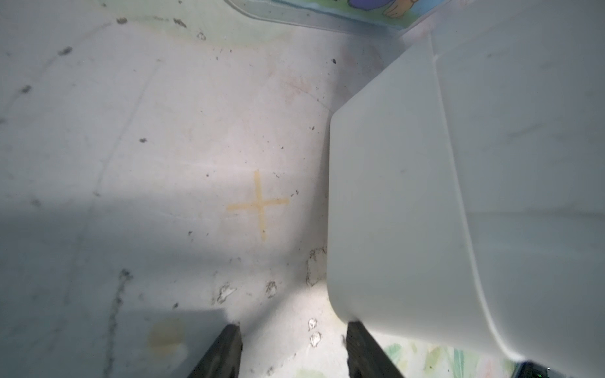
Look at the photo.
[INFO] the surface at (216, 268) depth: 0.092 m
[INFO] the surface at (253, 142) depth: 0.109 m
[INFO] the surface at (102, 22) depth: 0.080 m
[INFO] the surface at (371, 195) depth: 0.094 m
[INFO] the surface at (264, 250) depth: 0.106 m
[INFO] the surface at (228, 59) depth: 0.107 m
